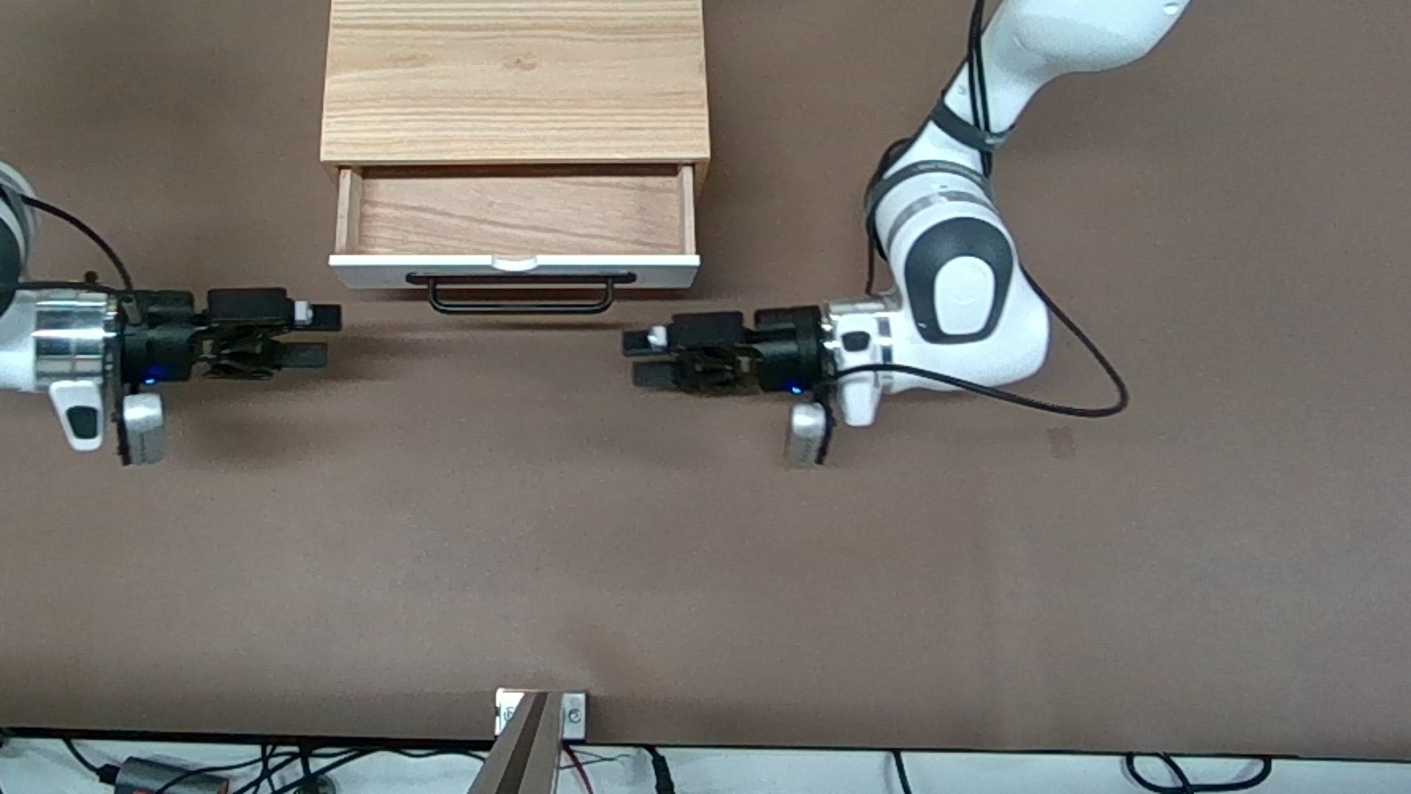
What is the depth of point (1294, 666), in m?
0.979
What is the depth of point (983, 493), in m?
1.029
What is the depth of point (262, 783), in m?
0.943
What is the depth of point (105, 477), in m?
1.038
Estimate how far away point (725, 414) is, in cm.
106.0
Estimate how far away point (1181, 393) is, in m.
1.062
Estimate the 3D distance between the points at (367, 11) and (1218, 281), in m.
0.931
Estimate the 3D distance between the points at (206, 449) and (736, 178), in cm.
62.8
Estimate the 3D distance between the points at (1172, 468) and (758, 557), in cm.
43.0
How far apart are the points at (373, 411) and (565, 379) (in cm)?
20.0
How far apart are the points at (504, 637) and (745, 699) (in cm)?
23.3
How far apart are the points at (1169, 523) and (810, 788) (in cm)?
43.9
